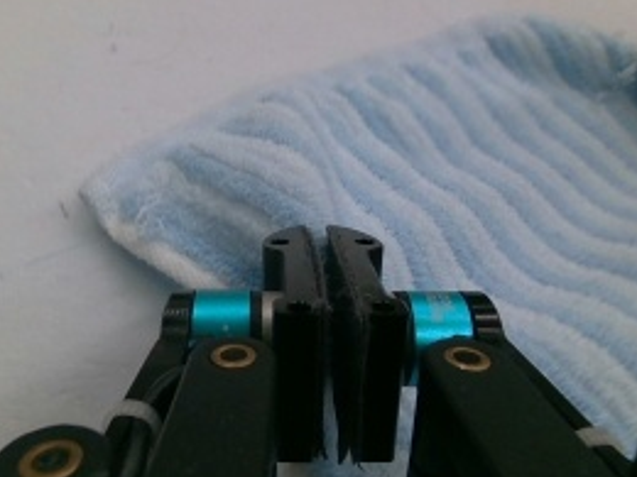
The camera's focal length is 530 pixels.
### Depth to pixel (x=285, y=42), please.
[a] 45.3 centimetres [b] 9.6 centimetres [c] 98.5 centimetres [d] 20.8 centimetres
d

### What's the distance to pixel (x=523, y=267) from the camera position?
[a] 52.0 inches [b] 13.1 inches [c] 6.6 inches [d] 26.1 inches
c

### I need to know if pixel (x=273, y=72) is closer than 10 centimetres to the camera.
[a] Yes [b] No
b

